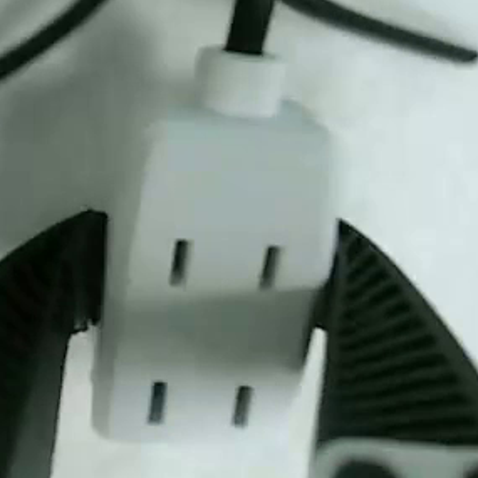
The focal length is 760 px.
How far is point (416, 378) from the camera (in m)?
0.093
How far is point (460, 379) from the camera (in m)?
0.091
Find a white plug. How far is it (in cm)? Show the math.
Pixel: (222, 220)
Edges: (200, 436), (239, 56)
Apparent size = √((239 − 200)² + (436 − 56)²) = 382 px
Real size ≈ 5.8 cm
Distance from the camera = focal length × real size / apparent size = 760 × 5.8 / 382 = 11.5 cm
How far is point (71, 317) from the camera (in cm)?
11.7
